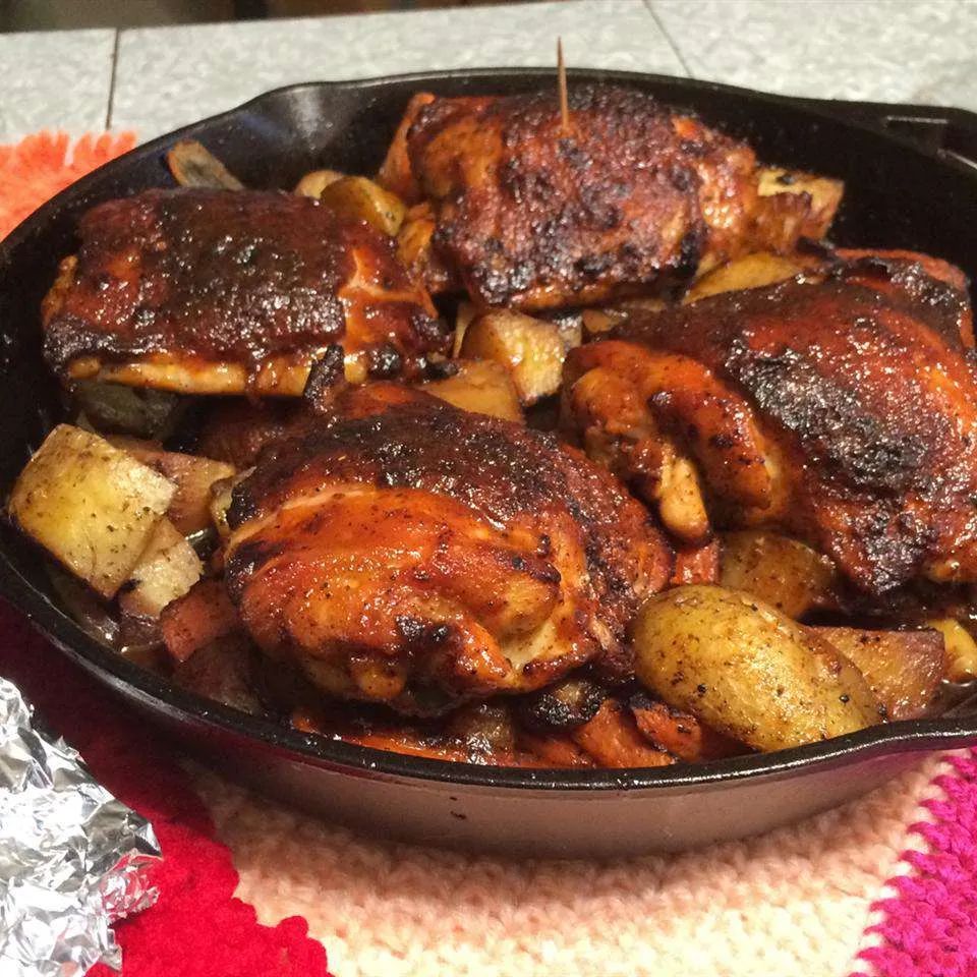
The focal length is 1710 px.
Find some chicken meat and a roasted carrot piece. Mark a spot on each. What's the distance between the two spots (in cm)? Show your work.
Chicken meat: pixel (587, 194), depth ≈ 48.1 cm
Roasted carrot piece: pixel (681, 732), depth ≈ 39.2 cm
Difference across the image ≈ 14.0 cm
Depth difference = 48.1 - 39.2 = 8.9 cm
Distance = sqrt(difference across the image^2 + depth difference^2) = sqrt(14.0^2 + 8.9^2) = 16.6 cm
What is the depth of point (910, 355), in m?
0.421
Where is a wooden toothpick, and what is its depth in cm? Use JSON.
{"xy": [563, 90], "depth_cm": 47.9}
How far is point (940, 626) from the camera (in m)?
0.426
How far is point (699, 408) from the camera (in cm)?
41.9
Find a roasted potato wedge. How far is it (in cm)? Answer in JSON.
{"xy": [747, 670], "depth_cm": 38.8}
